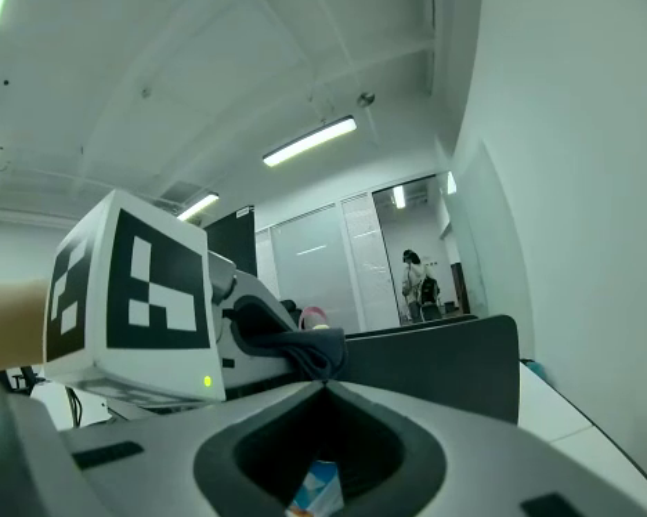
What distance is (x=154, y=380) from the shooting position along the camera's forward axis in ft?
0.186

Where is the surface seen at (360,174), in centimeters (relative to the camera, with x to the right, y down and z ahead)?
(50.1, -116.5, 280.2)

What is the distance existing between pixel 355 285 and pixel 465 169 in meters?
1.934

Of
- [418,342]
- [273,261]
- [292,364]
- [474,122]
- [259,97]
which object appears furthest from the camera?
[273,261]

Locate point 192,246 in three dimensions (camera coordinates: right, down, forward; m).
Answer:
(-0.071, -0.008, 0.103)

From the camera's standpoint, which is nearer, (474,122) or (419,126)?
(474,122)

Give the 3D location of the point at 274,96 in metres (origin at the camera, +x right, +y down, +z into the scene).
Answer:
(-0.608, -2.045, 2.270)

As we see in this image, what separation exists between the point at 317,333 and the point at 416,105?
3.580m

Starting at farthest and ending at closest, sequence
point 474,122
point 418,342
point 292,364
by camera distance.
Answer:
point 474,122, point 418,342, point 292,364

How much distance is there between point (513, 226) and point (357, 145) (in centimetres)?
228.4

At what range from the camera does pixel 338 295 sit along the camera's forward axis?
2736 millimetres

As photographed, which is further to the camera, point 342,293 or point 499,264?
point 342,293

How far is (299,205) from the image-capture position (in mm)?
3135

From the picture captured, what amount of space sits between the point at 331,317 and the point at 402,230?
361.1 centimetres

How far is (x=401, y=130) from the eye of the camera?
8.613 ft

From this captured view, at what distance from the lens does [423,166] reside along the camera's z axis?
2.470 m

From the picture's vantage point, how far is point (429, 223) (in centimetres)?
517.9

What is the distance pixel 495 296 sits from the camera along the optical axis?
1.685 m

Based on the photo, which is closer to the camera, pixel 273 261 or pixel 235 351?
pixel 235 351

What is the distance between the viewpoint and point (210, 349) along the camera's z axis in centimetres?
8.7

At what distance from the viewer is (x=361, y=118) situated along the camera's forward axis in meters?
2.876

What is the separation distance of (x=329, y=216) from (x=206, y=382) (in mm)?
2918

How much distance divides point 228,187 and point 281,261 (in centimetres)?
196.1
